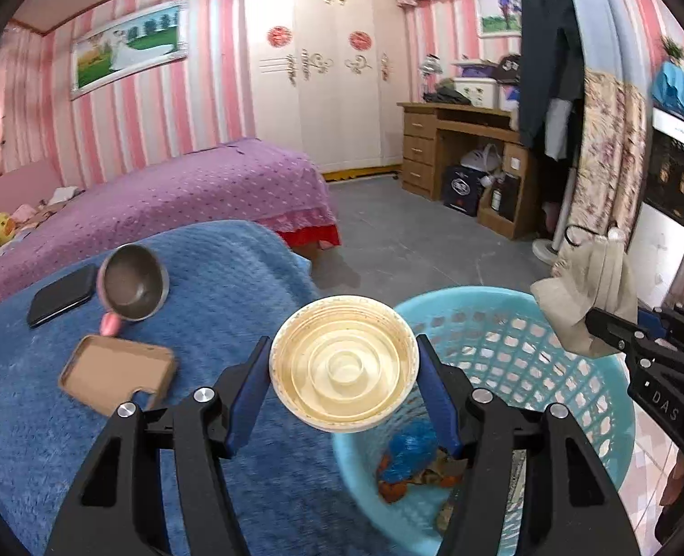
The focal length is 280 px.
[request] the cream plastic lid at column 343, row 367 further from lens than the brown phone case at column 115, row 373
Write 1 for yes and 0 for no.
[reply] 0
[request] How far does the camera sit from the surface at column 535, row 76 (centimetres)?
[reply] Around 77.1 centimetres.
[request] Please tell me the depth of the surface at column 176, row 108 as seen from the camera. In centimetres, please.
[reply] I'd estimate 198.2 centimetres.
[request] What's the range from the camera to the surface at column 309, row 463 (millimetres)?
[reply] Looks like 132 millimetres.
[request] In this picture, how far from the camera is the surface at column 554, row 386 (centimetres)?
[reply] About 21.8 centimetres from the camera.
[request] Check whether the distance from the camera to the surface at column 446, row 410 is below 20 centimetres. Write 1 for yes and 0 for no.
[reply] 1
